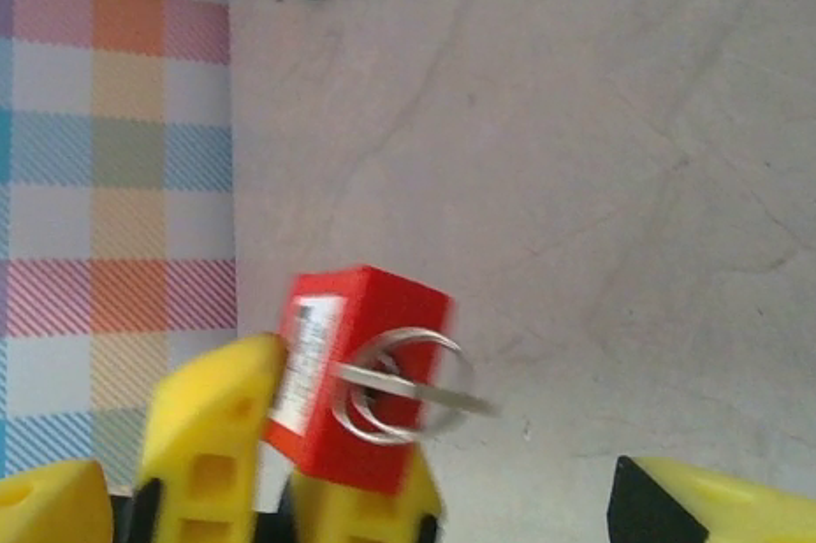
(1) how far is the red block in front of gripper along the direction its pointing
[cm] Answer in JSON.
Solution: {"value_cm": 4.3}
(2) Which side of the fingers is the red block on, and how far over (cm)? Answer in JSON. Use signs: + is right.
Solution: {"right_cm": -0.4}
